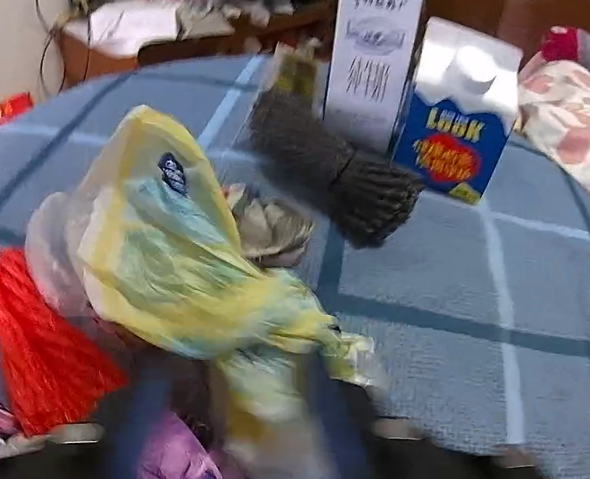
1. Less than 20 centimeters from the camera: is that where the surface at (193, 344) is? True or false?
true
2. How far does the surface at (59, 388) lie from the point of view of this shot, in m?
It's roughly 0.12 meters from the lens.
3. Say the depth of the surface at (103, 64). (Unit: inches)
41 inches from the camera.
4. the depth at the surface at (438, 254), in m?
Roughly 0.24 meters from the viewpoint.
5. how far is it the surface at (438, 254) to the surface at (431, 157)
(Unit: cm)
Around 7 centimeters, point to point.
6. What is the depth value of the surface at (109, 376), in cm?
The camera is 13 centimeters from the surface at (109, 376).
